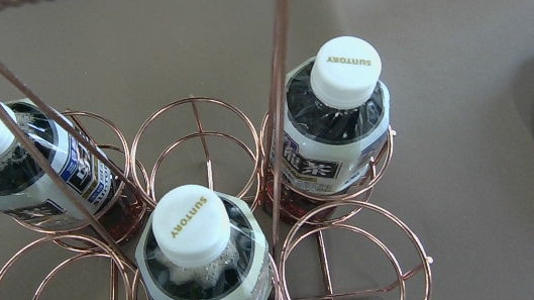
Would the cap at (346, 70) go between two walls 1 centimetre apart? No.
